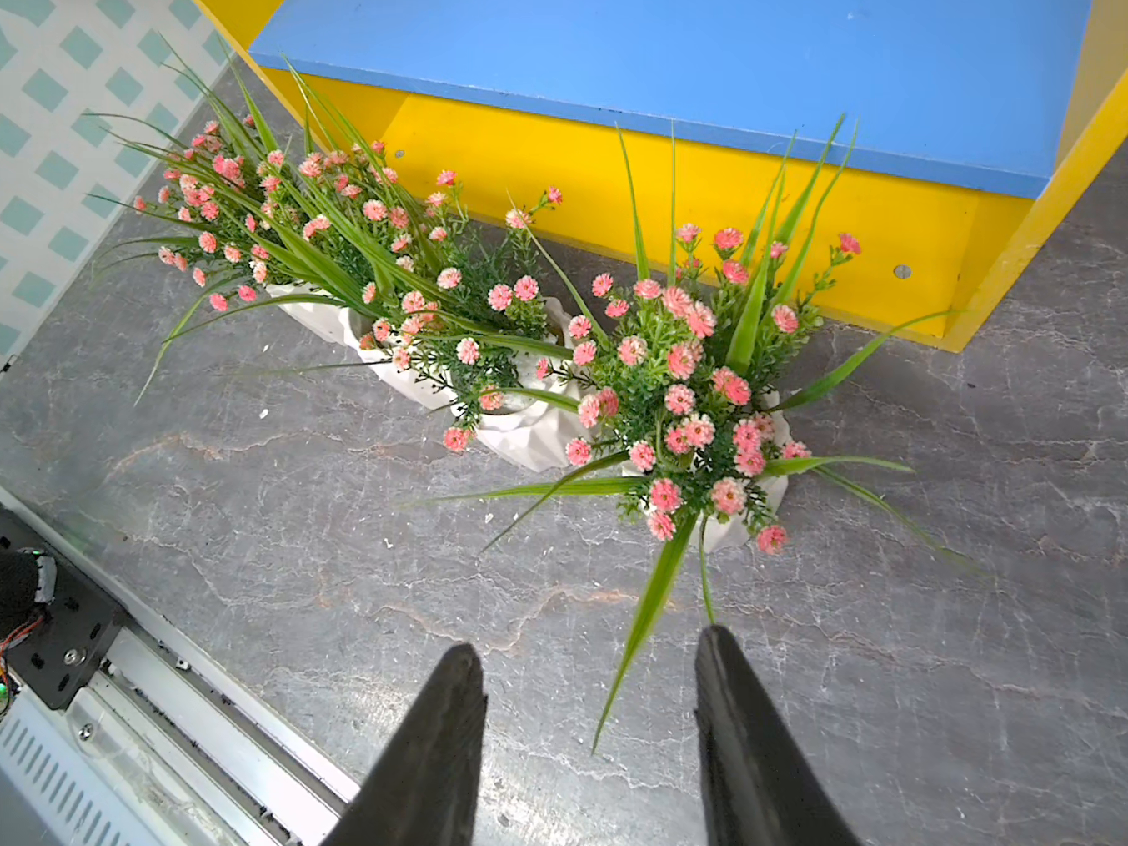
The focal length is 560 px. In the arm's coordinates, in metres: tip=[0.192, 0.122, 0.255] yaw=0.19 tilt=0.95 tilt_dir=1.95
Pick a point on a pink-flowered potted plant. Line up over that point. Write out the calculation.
Pink-flowered potted plant: pixel (686, 351)
Where the gripper would land: (689, 677)
Error right in the picture ≈ 0.020 m
Error up in the picture ≈ 0.085 m
Picture right, in the arm's axes = (cos(yaw), sin(yaw)) = (cos(0.19), sin(0.19)) = (0.982, 0.189)
Picture up, in the arm's axes = (-sin(yaw), cos(yaw)) = (-0.189, 0.982)
Move = error right × picture right + error up × picture up = 0.020 × (0.982, 0.189) + 0.085 × (-0.189, 0.982) = (0.004, 0.087) m
Target = tip + move = (0.192, 0.122) + (0.004, 0.087) = (0.196, 0.209) m
Length of the move = √(0.004² + 0.087²) = 0.087 m
Lined up already (within 0.02 m)? 0.087 ≥ 0.02, so no
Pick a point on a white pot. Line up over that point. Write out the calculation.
White pot: pixel (531, 431)
Where the gripper would land: (689, 677)
Error right in the picture ≈ -0.074 m
Error up in the picture ≈ 0.116 m
Picture right, in the arm's axes = (cos(yaw), sin(yaw)) = (cos(0.19), sin(0.19)) = (0.982, 0.189)
Picture up, in the arm's axes = (-sin(yaw), cos(yaw)) = (-0.189, 0.982)
Move = error right × picture right + error up × picture up = -0.074 × (0.982, 0.189) + 0.116 × (-0.189, 0.982) = (-0.095, 0.100) m
Target = tip + move = (0.192, 0.122) + (-0.095, 0.100) = (0.097, 0.222) m
Length of the move = √((-0.095)² + 0.100²) = 0.138 m
Lined up already (within 0.02 m)? 0.138 ≥ 0.02, so no
